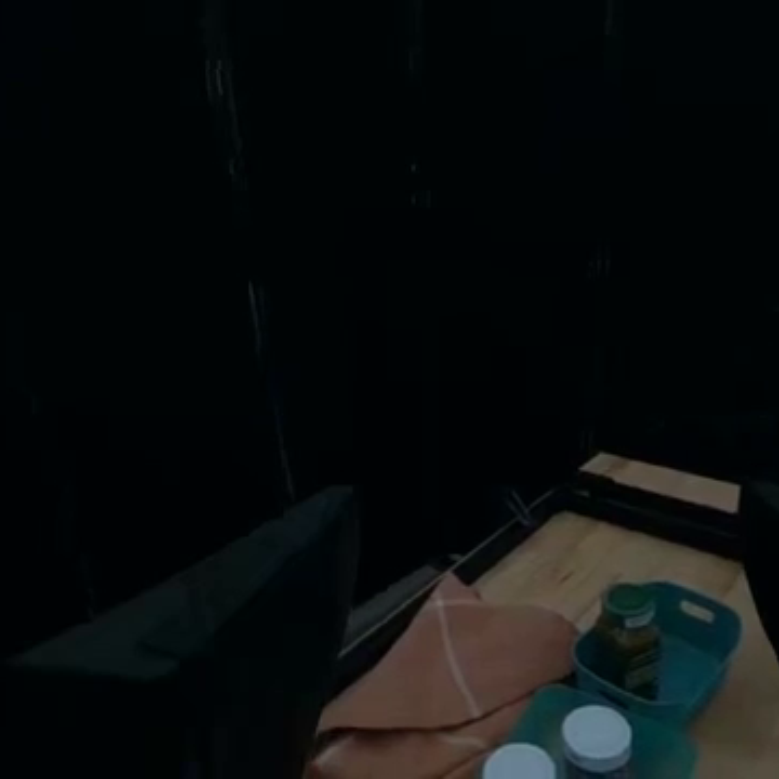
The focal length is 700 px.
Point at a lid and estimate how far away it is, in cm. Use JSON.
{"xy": [593, 725], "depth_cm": 46.4}
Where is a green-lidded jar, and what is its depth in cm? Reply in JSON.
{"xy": [628, 663], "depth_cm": 58.0}
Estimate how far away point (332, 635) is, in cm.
9.1
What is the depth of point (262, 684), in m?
0.07
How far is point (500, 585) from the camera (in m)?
0.79
